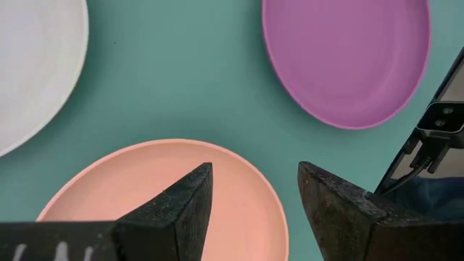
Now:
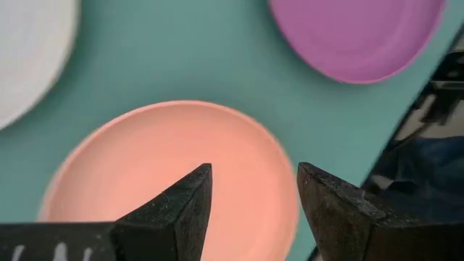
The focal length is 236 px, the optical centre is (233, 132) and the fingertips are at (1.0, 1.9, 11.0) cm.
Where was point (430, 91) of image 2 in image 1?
[418, 138]
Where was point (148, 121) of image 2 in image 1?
[143, 157]
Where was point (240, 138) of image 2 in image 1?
[233, 177]
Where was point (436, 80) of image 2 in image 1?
[422, 128]
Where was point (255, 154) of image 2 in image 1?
[246, 193]
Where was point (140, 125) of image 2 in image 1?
[135, 161]
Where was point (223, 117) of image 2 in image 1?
[218, 156]
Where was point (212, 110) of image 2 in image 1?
[208, 149]
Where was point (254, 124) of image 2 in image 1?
[248, 164]
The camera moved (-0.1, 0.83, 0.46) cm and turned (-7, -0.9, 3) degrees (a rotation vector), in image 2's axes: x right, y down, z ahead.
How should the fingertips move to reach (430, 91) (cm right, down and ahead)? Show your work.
Match in image 1: (418, 138)
Lens distortion: small
Corrected for the turn = (418, 138) rotated by (7, 0.9, -3) degrees = (425, 99)
Parallax in y = 99 - 91 = 8 px, too small to triangulate
Depth by eye ≈ 25.8 cm
Right of the camera ≈ 21.8 cm
Down from the camera ≈ -4.6 cm
From the fingertips = (right, down, depth) - fingertips = (21.8, -4.6, 25.8) - (1.0, 1.9, 11.0) = (20.8, -6.5, 14.8) cm
Would closing now pinch that exact spot? no
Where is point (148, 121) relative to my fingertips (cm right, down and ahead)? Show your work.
Match in image 1: (143, 157)
Lens distortion: small
Corrected for the turn = (143, 157) rotated by (7, 0.9, -3) degrees = (148, 133)
Parallax in y = 133 - 121 = 12 px
Pixels from centre = 133 - 132 = 1 px
Depth = (focal length × move down - pixels from centre × move ahead) / parallax = (236 × 0.83 - 1 × 0.46) / 12 = (195.88 - 0.46) / 12 = 195.42 / 12 = 16.3 cm
Right of the camera = (x - centre x) × depth / focal length = (148 - 233) × 16.3 / 236 = -5.9 cm
Down from the camera = (y - centre y) × depth / focal length = (121 - 132) × 16.3 / 236 = -0.8 cm
From the fingertips = (right, down, depth) - fingertips = (-5.9, -0.8, 16.3) - (1.0, 1.9, 11.0) = (-6.9, -2.7, 5.3) cm
Would closing now pinch that exact spot? no
